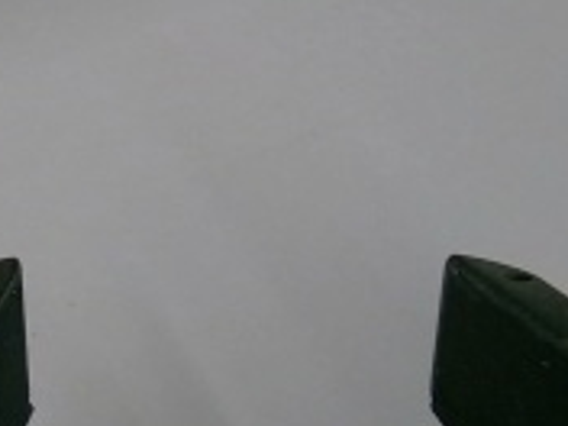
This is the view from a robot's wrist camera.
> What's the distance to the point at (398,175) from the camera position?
Estimated at 9.3 inches.
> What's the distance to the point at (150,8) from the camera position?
Estimated at 10.5 inches.
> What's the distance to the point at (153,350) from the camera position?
Estimated at 7.5 inches.
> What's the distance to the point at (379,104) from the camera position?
Estimated at 9.9 inches.
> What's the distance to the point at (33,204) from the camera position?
Estimated at 8.4 inches.
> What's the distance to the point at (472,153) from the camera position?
Estimated at 9.6 inches.
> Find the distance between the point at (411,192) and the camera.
I'd say 9.2 inches.
